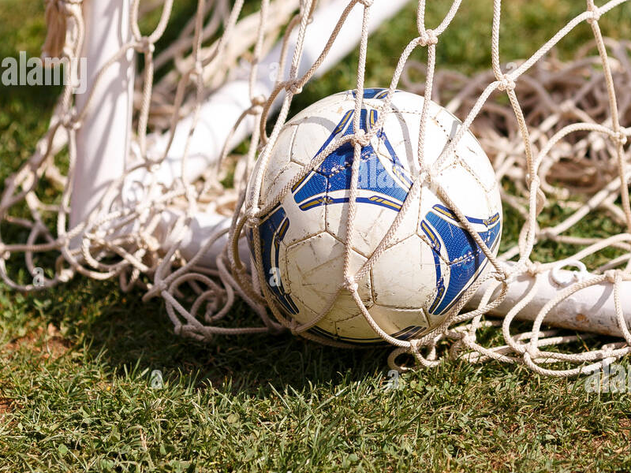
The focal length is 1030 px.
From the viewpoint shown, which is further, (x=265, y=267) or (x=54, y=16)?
(x=54, y=16)

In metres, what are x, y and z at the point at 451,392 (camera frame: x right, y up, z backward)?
(0.31, -0.36, -2.35)

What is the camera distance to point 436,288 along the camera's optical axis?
2.20m

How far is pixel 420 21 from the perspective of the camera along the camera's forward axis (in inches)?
88.7

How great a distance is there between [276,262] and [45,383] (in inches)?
25.5

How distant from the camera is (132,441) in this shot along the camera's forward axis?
230 cm

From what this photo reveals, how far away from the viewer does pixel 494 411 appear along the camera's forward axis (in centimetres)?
230

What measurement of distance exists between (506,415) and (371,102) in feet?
2.50

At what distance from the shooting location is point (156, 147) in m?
3.01

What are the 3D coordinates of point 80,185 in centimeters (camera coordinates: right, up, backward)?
(-62, 14, -277)

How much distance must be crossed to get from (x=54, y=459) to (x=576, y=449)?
44.4 inches

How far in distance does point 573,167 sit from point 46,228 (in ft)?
5.04

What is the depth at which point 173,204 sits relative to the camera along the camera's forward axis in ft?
9.45

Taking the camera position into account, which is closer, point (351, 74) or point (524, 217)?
point (524, 217)

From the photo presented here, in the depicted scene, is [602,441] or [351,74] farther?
[351,74]

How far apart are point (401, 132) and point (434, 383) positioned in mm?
602

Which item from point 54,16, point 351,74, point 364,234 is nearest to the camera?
point 364,234

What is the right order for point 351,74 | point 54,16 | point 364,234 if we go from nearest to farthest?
point 364,234 < point 54,16 < point 351,74

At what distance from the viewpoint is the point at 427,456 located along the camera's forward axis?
2.20 metres

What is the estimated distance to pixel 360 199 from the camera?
2.15 metres

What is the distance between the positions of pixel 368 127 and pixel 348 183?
0.43ft

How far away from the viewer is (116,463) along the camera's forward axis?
88.6 inches

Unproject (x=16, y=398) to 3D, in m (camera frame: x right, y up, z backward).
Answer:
(-0.69, -0.37, -2.45)
